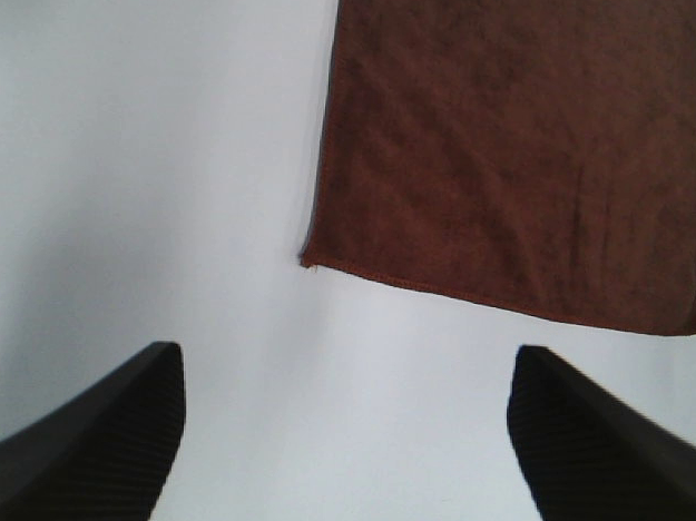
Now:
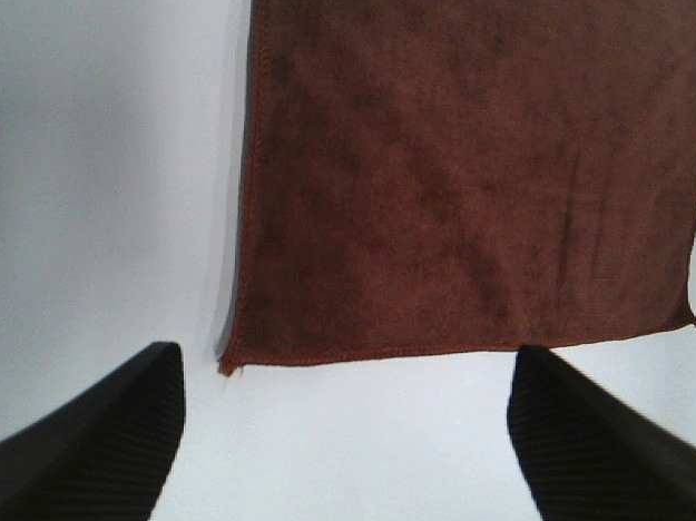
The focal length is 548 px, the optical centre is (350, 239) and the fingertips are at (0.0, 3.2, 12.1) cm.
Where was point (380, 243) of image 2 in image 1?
[420, 200]
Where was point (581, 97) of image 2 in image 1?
[582, 121]
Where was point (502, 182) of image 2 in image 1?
[518, 174]
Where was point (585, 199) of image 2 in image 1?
[591, 202]
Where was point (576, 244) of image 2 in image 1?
[585, 237]
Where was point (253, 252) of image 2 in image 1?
[328, 185]
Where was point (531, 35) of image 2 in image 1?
[537, 70]
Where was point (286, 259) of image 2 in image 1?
[351, 197]
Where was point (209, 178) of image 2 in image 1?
[301, 130]
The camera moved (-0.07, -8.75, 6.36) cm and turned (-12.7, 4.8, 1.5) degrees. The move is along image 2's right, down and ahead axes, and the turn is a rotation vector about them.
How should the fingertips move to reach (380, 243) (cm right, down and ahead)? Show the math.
In image 1: (420, 200)
Lens distortion: small
With the camera's turn undone = (420, 200) rotated by (12.7, -4.8, -1.5) degrees = (373, 73)
Parallax in y = 73 - 243 = -170 px
Pixels from centre = 73 - 239 = -166 px
Depth = (focal length · move down - pixels from centre · move ahead) / parallax = (548 · (-8.75) - (-166) · 6.36) / (-170) = (-4795 - (-1055.76)) / (-170) = -3739.24 / (-170) = 22.0 cm
Right of the camera = (x - centre x) · depth / focal length = (380 - 350) · 22.0 / 548 = 1.2 cm
Down from the camera = (y - centre y) · depth / focal length = (243 - 239) · 22.0 / 548 = 0.2 cm
Offset = (right, down, depth) - fingertips = (1.2, 0.2, 22.0) - (0.0, 3.2, 12.1) = (1.2, -3.0, 9.9) cm
Between the fingers? no
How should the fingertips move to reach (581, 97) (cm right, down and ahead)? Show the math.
In image 1: (582, 121)
Lens distortion: small
With the camera's turn undone = (582, 121) rotated by (12.7, -4.8, -1.5) degrees = (540, -14)
Parallax in y = -14 - 97 = -111 px
Pixels from centre = -14 - 239 = -253 px
Depth = (focal length · move down - pixels from centre · move ahead) / parallax = (548 · (-8.75) - (-253) · 6.36) / (-111) = (-4795 - (-1609.08)) / (-111) = -3185.92 / (-111) = 28.7 cm
Right of the camera = (x - centre x) · depth / focal length = (581 - 350) · 28.7 / 548 = 12.1 cm
Down from the camera = (y - centre y) · depth / focal length = (97 - 239) · 28.7 / 548 = -7.4 cm
Offset = (right, down, depth) - fingertips = (12.1, -7.4, 28.7) - (0.0, 3.2, 12.1) = (12.1, -10.6, 16.6) cm
Between the fingers? no
